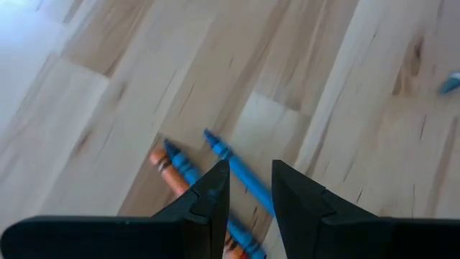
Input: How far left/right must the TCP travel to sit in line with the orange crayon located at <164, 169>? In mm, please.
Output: left 51mm
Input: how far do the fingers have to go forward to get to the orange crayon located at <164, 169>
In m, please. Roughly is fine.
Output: approx. 0.03m
